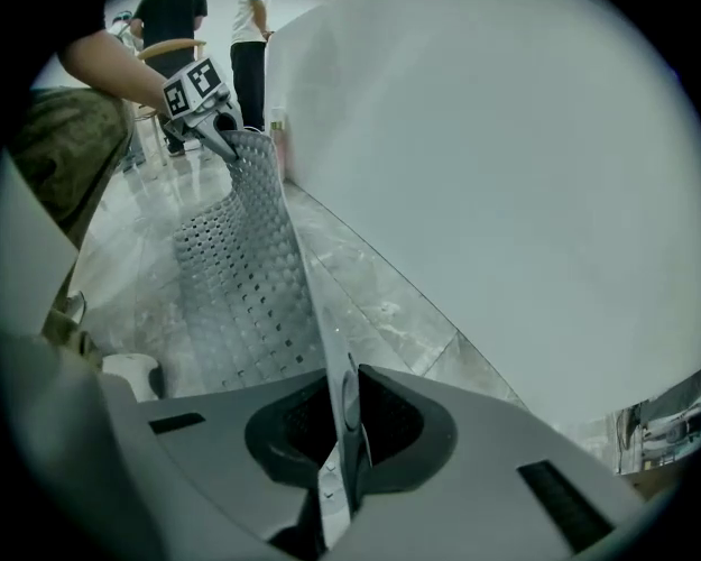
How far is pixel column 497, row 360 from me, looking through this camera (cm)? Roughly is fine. 26 centimetres
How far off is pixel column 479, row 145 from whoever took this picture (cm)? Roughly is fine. 15 centimetres
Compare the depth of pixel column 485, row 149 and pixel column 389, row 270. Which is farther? Pixel column 389, row 270
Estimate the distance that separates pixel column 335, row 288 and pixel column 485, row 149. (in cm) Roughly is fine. 33 centimetres
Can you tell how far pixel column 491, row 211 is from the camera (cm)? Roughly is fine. 19 centimetres
